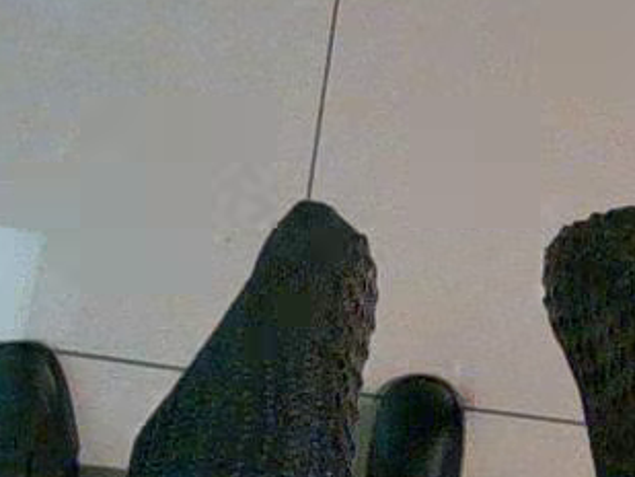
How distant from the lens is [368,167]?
637mm

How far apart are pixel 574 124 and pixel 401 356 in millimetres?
220

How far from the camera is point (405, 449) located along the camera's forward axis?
599 mm

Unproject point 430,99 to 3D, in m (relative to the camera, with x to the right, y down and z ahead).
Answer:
(0.086, -0.108, 0.632)

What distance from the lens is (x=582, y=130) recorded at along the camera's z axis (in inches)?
24.07

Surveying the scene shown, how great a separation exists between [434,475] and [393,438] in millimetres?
39

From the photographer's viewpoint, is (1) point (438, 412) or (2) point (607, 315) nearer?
(2) point (607, 315)

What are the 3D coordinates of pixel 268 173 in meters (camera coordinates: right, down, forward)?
(-0.038, -0.051, 0.649)

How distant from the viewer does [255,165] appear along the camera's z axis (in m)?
0.651

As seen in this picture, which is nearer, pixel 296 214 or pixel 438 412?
pixel 296 214

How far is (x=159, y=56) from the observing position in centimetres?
66.9

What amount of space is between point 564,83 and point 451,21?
0.328 ft

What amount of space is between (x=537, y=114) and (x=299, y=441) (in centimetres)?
58.8

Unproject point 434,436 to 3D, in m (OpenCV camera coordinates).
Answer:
(0.084, 0.142, 0.602)

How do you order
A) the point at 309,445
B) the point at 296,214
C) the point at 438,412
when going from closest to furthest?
the point at 309,445 → the point at 296,214 → the point at 438,412

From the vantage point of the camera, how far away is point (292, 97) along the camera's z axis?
0.649m

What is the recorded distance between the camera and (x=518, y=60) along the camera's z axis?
24.47 inches

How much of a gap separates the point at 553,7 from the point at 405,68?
12.5 centimetres

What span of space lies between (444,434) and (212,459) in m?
0.564

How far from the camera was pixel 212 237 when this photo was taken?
2.148 ft

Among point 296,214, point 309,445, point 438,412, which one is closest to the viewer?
point 309,445

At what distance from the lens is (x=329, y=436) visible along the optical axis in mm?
68
